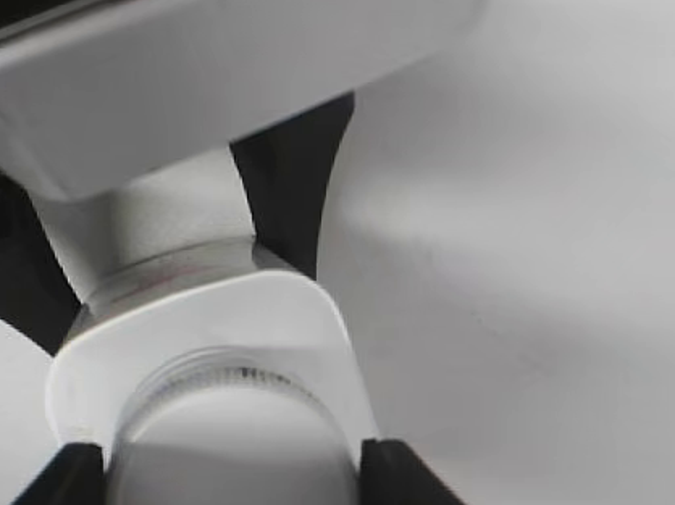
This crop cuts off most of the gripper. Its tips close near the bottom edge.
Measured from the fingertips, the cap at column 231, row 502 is 0.4 cm away.
